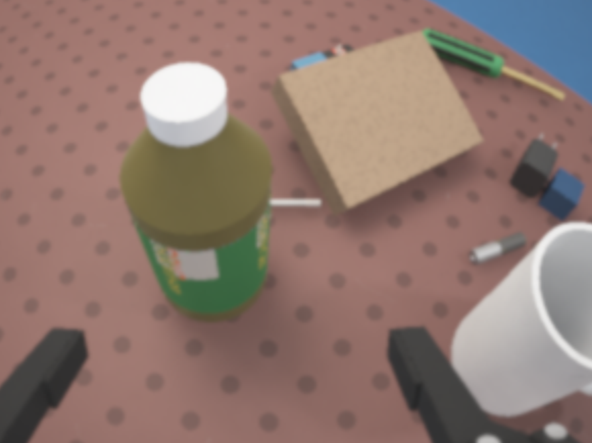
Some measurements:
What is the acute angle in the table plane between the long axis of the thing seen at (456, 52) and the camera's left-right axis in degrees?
Approx. 24 degrees.

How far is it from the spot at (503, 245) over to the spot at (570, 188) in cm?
Approx. 7.6 cm.

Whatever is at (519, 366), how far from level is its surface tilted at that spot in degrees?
Approx. 90 degrees.

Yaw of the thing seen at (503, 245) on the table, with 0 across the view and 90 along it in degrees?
Approx. 20 degrees.

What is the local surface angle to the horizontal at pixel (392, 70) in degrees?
Approx. 23 degrees.

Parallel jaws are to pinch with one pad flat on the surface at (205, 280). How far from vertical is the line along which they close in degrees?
Approx. 90 degrees.

